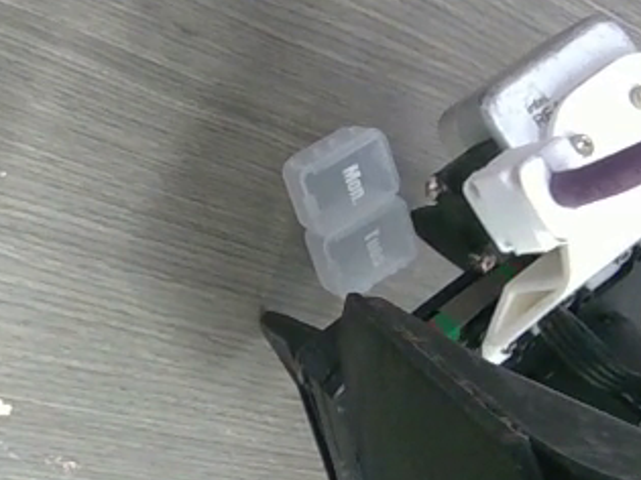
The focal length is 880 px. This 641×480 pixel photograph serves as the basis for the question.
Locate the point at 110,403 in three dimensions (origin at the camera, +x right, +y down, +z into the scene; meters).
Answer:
(-0.078, 0.061, 0.321)

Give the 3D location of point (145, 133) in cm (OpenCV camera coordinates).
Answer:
(-6.2, -3.8, 30.5)

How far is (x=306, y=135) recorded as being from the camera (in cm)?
34.5

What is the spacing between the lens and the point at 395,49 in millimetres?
360

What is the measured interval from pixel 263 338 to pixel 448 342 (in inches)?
9.31

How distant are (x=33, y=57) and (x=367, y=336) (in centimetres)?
18.6

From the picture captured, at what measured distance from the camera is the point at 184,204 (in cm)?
32.0

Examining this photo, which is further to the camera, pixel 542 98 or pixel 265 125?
pixel 265 125

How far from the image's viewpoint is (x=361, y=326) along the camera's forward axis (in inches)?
5.55

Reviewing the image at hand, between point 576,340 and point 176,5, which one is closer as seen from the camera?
point 576,340

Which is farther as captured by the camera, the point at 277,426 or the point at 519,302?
the point at 277,426

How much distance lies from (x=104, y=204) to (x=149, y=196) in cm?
1.8

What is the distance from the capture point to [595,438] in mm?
91

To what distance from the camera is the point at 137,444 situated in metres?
0.332

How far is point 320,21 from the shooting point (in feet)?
1.104

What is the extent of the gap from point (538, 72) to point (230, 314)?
0.173 meters

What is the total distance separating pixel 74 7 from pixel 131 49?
2.5 centimetres

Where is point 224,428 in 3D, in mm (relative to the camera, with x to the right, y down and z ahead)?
(-39, 75, 353)

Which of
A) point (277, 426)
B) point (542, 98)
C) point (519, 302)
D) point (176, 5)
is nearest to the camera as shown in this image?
point (542, 98)

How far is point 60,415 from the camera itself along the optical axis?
310 millimetres

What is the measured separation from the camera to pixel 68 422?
313mm

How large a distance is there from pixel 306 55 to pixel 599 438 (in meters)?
0.262

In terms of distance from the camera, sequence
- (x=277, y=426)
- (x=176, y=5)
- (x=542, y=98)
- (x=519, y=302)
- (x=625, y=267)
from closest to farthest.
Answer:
(x=542, y=98) < (x=519, y=302) < (x=625, y=267) < (x=176, y=5) < (x=277, y=426)
